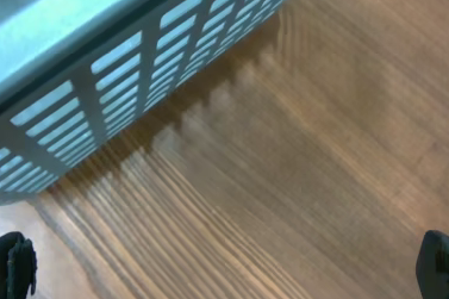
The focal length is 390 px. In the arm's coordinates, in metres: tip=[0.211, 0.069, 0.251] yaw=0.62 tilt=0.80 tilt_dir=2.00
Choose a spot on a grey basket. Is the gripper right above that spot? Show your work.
Grey basket: pixel (14, 78)
Going straight down, the gripper lands at: (166, 249)
Gap right in the picture: about -0.049 m
Gap up in the picture: about 0.035 m
Picture right, in the arm's axes = (cos(yaw), sin(yaw)) = (cos(0.62), sin(0.62)) = (0.814, 0.581)
Picture up, in the arm's axes = (-sin(yaw), cos(yaw)) = (-0.581, 0.814)
Move = gap right * picture right + gap up * picture up = -0.049 * (0.814, 0.581) + 0.035 * (-0.581, 0.814) = (-0.060, 0.000) m
New position = tip + move = (0.211, 0.069) + (-0.060, 0.000) = (0.151, 0.069) m
Distance to move = sqrt((-0.060)^2 + 0.000^2) = 0.060 m
Lined up (within 0.02 m)? 0.060 >= 0.02, so no
